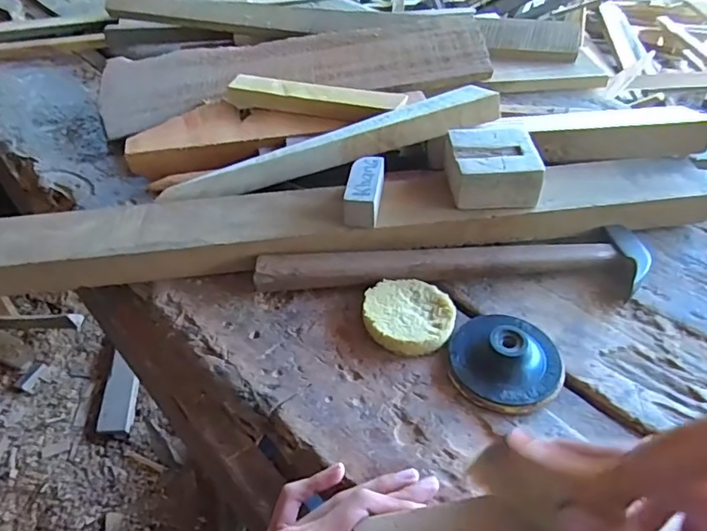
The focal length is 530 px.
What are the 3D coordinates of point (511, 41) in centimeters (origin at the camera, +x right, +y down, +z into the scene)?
(23.3, -33.1, 78.6)

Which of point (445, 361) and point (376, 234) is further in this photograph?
point (376, 234)

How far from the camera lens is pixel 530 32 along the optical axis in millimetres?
783

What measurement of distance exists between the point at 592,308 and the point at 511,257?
0.279ft

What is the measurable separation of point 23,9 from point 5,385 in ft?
2.668

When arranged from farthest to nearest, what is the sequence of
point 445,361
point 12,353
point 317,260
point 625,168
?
point 12,353 → point 625,168 → point 317,260 → point 445,361

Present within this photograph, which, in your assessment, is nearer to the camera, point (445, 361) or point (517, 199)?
point (445, 361)

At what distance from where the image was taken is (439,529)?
31.1 cm

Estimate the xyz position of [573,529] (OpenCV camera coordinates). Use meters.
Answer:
(0.111, 0.133, 0.268)

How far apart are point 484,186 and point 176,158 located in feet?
1.133

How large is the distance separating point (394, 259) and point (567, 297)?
0.529ft

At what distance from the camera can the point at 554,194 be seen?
520 mm

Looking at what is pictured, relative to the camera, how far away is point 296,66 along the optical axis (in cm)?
73.2

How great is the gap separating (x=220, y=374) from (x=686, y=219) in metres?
0.478

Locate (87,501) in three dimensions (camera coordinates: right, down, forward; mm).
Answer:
(-533, 472, 1067)

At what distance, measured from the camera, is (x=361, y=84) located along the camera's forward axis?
0.708m

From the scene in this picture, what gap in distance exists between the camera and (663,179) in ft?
1.771

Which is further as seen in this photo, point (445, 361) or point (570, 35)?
point (570, 35)

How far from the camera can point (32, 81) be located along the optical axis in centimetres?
81.8

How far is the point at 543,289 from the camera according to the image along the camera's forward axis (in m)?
0.496

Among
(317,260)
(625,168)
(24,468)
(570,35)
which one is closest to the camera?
(317,260)

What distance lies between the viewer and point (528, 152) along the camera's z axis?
19.74 inches

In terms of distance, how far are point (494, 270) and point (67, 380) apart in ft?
3.683
